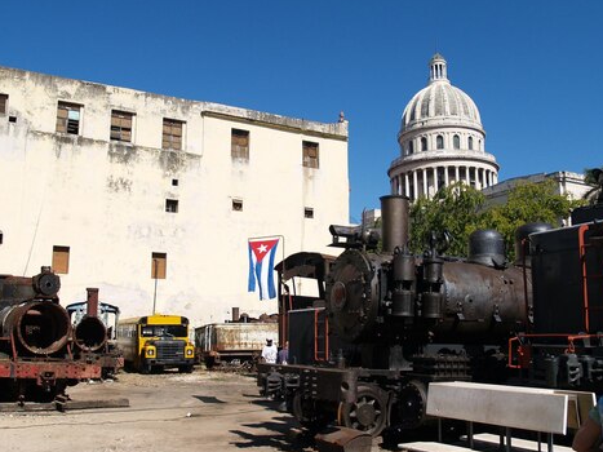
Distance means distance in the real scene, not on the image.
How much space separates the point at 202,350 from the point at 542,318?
21.4 meters

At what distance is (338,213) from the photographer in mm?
34667

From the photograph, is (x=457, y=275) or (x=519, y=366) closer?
(x=519, y=366)

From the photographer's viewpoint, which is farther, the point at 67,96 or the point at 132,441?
the point at 67,96

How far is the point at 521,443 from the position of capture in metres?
7.19

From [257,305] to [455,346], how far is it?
75.1ft

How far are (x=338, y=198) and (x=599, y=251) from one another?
27370 millimetres

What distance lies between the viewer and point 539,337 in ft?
29.1

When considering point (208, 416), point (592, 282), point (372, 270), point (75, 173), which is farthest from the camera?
point (75, 173)

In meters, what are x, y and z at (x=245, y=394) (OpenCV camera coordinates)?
(-1.54, 4.67, 17.69)

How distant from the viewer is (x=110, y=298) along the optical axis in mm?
29221

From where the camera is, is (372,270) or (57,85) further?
(57,85)

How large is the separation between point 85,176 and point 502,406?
2623cm

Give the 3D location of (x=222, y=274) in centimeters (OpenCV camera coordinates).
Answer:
(-395, 243, 3199)

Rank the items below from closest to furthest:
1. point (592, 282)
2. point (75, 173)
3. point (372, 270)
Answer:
point (592, 282)
point (372, 270)
point (75, 173)

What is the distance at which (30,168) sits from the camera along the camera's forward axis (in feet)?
92.9

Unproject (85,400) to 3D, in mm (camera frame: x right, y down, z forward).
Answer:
(-5164, 4189, 15225)

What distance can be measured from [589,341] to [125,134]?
2686cm

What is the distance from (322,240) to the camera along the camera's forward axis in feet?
112

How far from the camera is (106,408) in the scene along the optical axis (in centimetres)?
1416

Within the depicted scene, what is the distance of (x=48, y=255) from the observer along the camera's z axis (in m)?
28.1

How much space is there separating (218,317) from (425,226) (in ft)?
46.3

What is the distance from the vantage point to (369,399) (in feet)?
31.1
